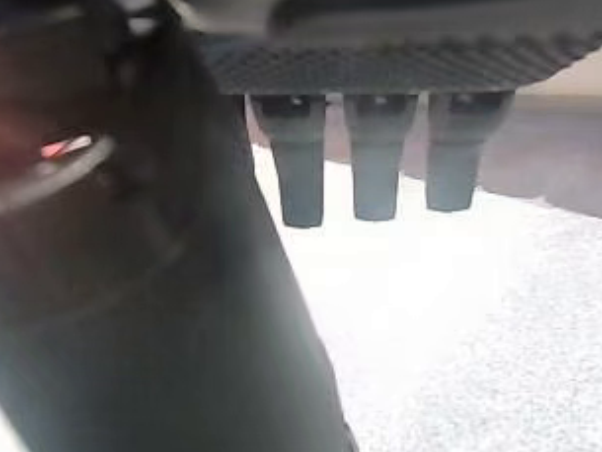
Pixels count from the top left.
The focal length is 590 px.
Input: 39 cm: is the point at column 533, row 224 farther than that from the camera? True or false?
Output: True
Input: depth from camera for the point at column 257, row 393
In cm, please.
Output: 6.8 cm
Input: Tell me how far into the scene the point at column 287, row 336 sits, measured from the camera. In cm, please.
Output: 7.1 cm
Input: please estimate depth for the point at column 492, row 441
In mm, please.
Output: 514 mm
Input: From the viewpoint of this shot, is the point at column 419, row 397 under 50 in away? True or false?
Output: True
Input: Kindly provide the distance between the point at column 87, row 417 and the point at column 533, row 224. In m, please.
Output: 0.726 m
